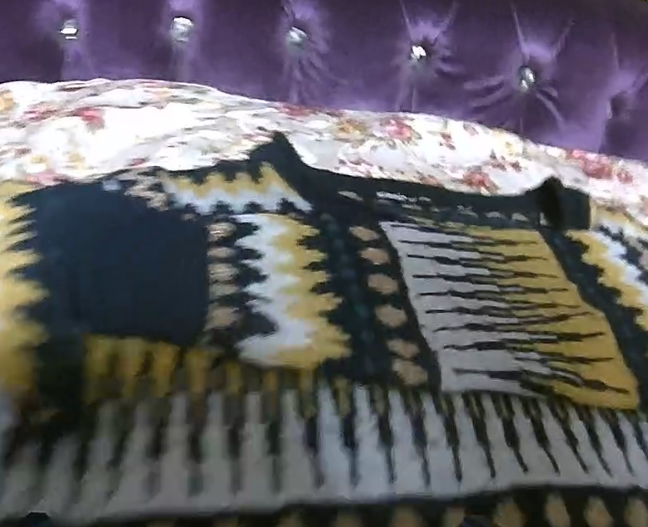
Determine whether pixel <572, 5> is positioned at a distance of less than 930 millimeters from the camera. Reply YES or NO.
YES.

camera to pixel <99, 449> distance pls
161 millimeters.

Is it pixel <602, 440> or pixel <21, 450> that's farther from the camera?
Pixel <602, 440>.

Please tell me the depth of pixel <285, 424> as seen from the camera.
183 millimeters.

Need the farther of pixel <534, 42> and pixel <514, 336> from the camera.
Pixel <534, 42>.

